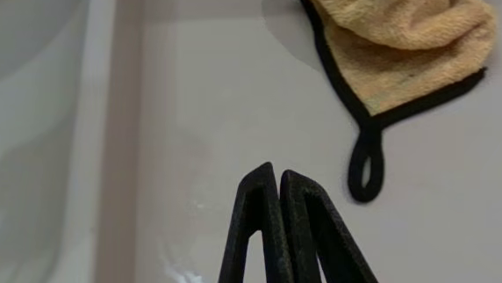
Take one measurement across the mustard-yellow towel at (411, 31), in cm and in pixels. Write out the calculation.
Real size ≈ 10.2 cm
Endpoints: (321, 59), (492, 8)
Size in the image = √((492 − 321)² + (59 − 8)²) = 178 px
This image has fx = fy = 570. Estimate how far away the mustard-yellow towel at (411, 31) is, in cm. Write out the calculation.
Distance = focal length × real size ÷ size in the image = 570 × 10.2 ÷ 178 = 32.7 cm
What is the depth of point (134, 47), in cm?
33.6
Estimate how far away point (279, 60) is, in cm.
35.3
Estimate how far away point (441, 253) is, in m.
0.283
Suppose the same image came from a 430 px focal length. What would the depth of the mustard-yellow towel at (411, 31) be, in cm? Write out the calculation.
Distance = focal length × real size ÷ size in the image = 430 × 10.2 ÷ 178 = 24.6 cm
